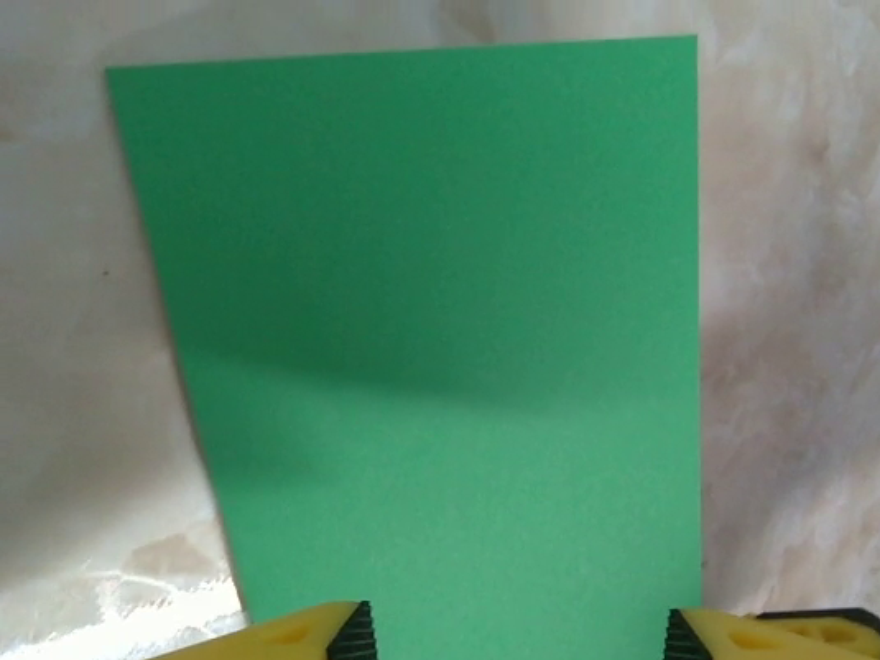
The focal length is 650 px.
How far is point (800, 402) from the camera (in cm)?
26.1
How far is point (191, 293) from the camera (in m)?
0.104
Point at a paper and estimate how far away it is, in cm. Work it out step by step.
Position in the image: (444, 330)
Edge pixels: (198, 439), (697, 411)
Apparent span = √((697 − 198)² + (439 − 411)²) = 500 px
Real span ≈ 9.6 cm
Distance = focal length × real span ÷ apparent span = 650 × 9.6 ÷ 500 = 12.5 cm
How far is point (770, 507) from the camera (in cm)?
26.5
